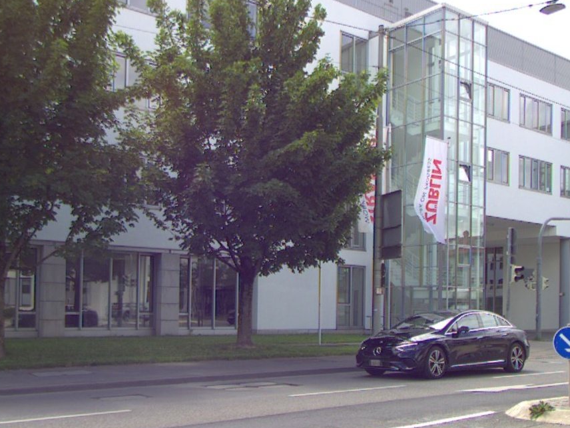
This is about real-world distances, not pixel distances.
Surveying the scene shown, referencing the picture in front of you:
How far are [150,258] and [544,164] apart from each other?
29726 millimetres

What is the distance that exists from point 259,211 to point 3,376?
836cm

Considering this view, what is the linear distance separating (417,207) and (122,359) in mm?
15731

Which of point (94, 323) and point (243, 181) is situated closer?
point (243, 181)

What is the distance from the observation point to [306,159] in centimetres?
1707

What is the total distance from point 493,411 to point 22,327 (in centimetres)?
1794

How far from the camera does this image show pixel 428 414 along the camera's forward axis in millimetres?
8827

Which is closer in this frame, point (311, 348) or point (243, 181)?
point (243, 181)

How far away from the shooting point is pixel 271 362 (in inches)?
646

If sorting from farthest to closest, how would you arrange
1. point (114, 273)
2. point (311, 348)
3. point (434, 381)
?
point (114, 273) > point (311, 348) > point (434, 381)

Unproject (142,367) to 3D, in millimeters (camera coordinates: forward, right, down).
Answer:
(14652, -3294, 3391)

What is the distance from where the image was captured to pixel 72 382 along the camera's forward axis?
468 inches

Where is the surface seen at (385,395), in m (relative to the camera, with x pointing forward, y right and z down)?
(11.15, 1.71, 2.96)

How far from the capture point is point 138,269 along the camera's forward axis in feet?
90.6

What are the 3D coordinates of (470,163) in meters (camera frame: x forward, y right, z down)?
(32.24, 8.57, -2.20)

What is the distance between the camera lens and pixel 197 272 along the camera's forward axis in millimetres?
32907

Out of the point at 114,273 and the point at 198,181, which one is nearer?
the point at 198,181

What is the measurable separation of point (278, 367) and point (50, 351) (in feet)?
19.4

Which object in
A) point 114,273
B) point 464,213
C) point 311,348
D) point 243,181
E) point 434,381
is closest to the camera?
point 434,381

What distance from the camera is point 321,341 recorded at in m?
23.2

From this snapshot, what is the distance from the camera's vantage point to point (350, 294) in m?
33.5

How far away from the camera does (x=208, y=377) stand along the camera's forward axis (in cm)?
1382

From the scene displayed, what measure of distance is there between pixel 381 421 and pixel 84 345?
41.5ft
